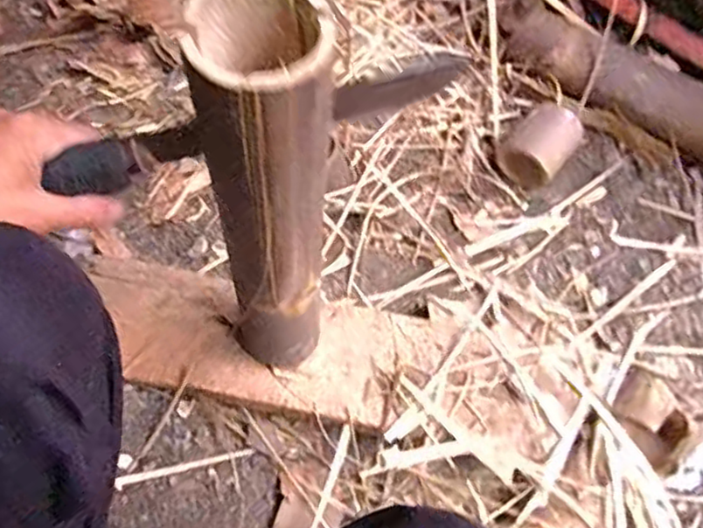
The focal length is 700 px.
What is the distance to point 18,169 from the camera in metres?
0.390

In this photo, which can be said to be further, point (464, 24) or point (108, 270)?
point (464, 24)

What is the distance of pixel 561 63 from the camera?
2.855 feet

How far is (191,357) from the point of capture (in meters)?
0.705

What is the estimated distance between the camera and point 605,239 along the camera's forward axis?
828mm

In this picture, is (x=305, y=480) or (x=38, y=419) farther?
(x=305, y=480)

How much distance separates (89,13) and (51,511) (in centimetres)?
75.9

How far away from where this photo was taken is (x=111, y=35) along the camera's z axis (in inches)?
36.29

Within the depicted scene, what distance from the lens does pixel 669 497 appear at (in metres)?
0.693

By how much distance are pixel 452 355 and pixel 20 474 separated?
0.437 metres

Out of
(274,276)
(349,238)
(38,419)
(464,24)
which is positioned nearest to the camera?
(38,419)

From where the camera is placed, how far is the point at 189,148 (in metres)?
0.435

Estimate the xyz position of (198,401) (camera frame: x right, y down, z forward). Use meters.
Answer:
(-0.161, 0.145, 0.723)

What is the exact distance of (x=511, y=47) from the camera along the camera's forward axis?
0.879 m

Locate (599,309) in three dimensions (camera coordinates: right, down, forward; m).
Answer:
(0.272, 0.050, 0.787)

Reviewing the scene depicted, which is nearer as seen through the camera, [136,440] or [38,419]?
[38,419]

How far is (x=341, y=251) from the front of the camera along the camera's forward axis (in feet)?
2.639

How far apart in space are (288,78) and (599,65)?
631 mm

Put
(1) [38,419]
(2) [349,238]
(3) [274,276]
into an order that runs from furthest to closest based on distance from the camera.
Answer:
(2) [349,238], (3) [274,276], (1) [38,419]

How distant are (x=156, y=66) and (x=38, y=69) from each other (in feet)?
0.522

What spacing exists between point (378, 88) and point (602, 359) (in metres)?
0.426

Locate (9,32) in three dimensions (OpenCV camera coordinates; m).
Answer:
(-0.470, -0.316, 0.937)

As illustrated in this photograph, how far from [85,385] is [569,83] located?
715 mm
